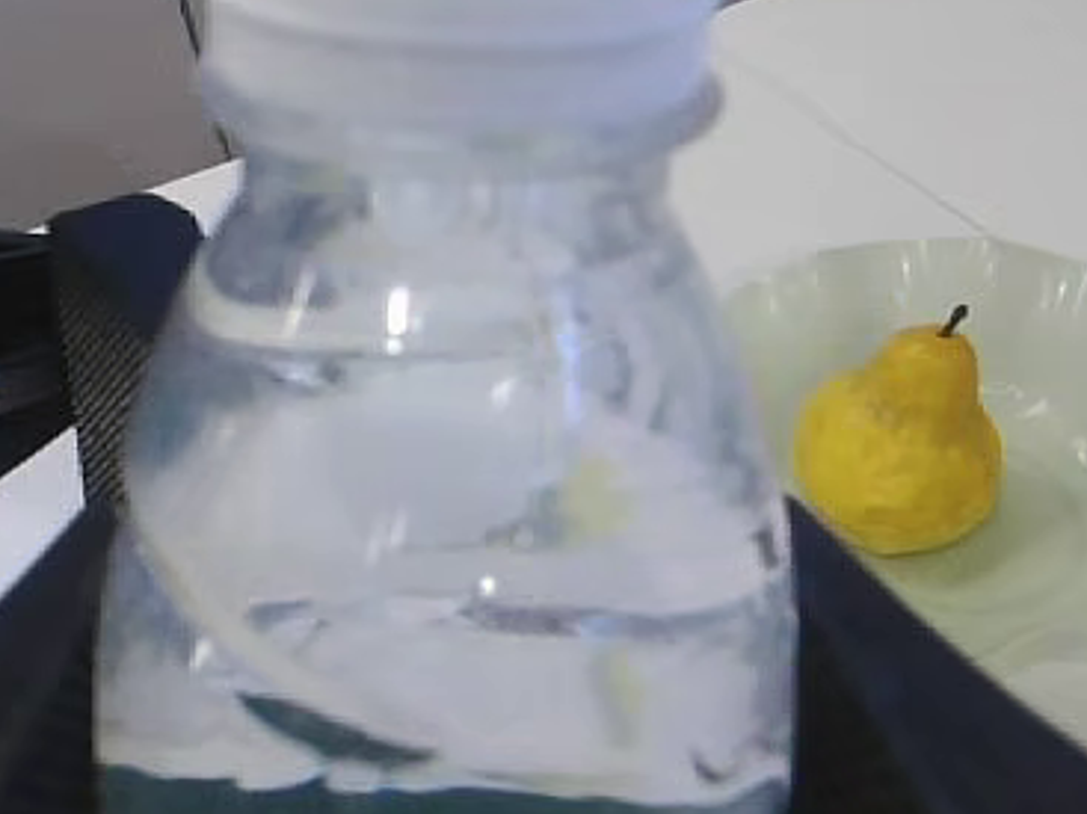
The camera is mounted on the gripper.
1. Is the width of the pear greater than 0.04 metres?
[A] No
[B] Yes
B
2. Which side of the image should the pear move toward to become horizontally centred?
[A] right
[B] left
B
